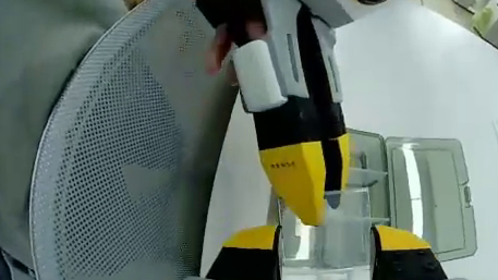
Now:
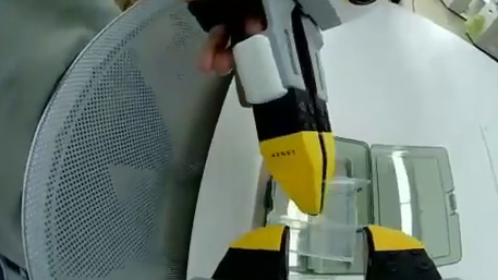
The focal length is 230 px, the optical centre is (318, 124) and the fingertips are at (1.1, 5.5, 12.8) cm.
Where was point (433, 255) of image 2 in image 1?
[447, 249]
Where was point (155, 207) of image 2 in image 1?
[167, 205]
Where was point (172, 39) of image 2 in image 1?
[180, 37]
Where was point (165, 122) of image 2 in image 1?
[176, 121]
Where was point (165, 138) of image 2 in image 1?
[176, 137]
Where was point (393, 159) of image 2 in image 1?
[405, 153]
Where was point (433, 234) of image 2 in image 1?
[447, 228]
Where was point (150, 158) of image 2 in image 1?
[162, 156]
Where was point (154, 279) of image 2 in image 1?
[165, 277]
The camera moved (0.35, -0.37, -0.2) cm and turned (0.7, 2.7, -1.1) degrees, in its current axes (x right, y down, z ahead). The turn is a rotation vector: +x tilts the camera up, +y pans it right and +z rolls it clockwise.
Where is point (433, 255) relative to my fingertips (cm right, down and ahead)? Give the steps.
Same point in image 1: (447, 249)
Lens distortion: too large to triangulate
Depth by eye ≈ 22.1 cm
Right of the camera ≈ 13.9 cm
Down from the camera ≈ 15.9 cm
From the fingertips = (right, down, depth) − fingertips = (13.9, 15.9, 22.1) − (1.1, 5.5, 12.8) = (12.8, 10.4, 9.3) cm
Between the fingers? no
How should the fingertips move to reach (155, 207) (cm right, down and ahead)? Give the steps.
Same point in image 1: (167, 205)
Lens distortion: too large to triangulate
Depth by eye ≈ 20.0 cm
Right of the camera ≈ -18.5 cm
Down from the camera ≈ 9.4 cm
From the fingertips = (right, down, depth) − fingertips = (-18.5, 9.4, 20.0) − (1.1, 5.5, 12.8) = (-19.6, 3.9, 7.2) cm
Between the fingers? no
